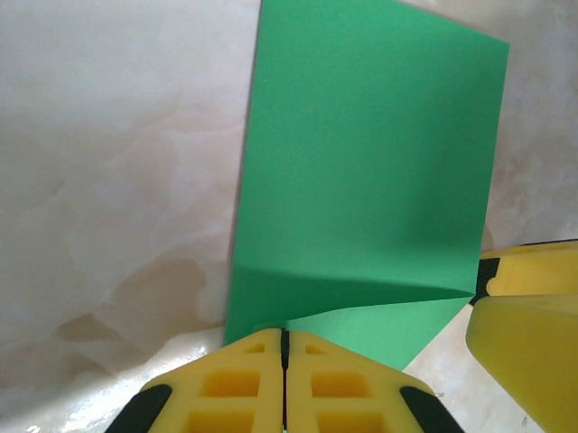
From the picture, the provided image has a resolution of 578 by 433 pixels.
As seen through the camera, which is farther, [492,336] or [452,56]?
[452,56]

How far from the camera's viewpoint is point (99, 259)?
94mm

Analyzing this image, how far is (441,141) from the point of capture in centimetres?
13.7

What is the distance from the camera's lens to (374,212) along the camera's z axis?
12.7 centimetres

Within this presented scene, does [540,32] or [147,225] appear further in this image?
[540,32]

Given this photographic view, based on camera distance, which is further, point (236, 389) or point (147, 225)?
point (147, 225)

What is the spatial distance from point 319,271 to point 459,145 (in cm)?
7.8

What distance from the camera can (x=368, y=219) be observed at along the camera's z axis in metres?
0.126

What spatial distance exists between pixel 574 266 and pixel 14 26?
18.9 centimetres

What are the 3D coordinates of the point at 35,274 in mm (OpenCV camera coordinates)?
(-62, 14, 88)

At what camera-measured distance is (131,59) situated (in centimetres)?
9.1

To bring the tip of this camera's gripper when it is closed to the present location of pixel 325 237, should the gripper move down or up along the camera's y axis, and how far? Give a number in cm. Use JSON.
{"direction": "up", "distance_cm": 2.8}

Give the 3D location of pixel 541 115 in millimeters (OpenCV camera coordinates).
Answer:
(122, -49, 165)

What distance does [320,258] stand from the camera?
0.392ft

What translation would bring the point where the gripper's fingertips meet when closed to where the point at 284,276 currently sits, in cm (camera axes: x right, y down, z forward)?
(0.0, -1.6, 2.2)

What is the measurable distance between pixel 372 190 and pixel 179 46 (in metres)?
0.076

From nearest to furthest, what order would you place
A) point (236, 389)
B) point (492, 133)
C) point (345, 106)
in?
point (236, 389) → point (345, 106) → point (492, 133)

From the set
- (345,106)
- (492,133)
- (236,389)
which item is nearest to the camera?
(236,389)

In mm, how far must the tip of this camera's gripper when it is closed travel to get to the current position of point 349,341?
42

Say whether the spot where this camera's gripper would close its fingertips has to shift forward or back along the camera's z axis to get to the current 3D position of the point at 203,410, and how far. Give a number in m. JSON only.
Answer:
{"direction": "back", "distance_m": 0.035}

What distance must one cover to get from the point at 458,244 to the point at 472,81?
0.216 ft

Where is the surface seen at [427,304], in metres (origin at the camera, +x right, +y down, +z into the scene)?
(0.057, 0.034, 0.140)

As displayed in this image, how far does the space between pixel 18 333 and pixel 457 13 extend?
0.585 feet

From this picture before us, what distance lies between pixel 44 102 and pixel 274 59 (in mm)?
62

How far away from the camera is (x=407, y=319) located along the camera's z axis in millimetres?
136

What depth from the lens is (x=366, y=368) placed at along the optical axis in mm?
71

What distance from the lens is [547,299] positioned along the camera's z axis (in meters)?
0.086
